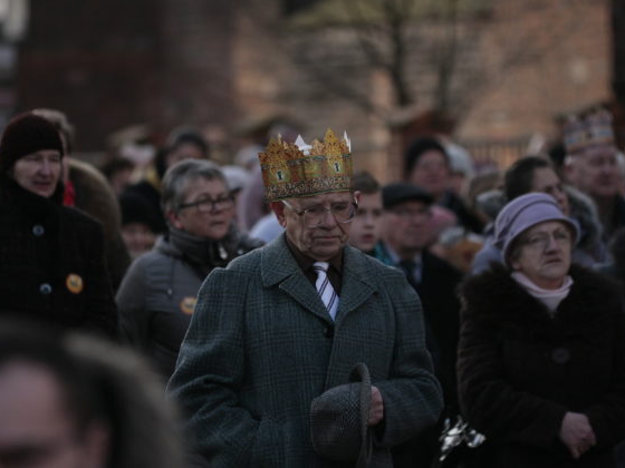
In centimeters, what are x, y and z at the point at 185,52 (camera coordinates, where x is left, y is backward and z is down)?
(235, -5593, -337)

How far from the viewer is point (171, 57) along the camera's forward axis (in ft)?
186

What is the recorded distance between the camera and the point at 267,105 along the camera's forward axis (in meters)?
55.4

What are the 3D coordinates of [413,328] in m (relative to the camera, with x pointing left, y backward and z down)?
(-0.36, -10.84, 0.34)

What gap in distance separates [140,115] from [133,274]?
138 feet

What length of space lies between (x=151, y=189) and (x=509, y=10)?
33171 millimetres

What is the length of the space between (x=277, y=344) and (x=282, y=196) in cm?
85

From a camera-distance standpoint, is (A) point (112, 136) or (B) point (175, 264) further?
(A) point (112, 136)

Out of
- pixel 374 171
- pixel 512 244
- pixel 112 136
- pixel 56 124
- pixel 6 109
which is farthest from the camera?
pixel 6 109

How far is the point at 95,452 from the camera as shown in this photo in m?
5.00

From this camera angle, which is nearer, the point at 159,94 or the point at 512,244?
the point at 512,244

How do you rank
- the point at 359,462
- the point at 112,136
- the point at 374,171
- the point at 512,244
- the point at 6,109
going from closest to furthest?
1. the point at 359,462
2. the point at 512,244
3. the point at 374,171
4. the point at 112,136
5. the point at 6,109

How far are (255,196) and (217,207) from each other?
5.18 metres

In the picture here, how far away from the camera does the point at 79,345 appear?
4.96m

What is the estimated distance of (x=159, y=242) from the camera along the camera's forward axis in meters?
14.5

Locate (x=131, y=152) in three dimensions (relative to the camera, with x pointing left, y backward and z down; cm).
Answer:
(186, -3092, -84)

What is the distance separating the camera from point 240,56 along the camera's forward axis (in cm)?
5531

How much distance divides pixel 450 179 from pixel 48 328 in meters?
20.1

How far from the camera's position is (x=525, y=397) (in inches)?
470

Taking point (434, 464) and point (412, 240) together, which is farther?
point (412, 240)

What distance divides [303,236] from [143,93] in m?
45.7

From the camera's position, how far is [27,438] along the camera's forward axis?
4710mm

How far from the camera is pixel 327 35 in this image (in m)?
55.0
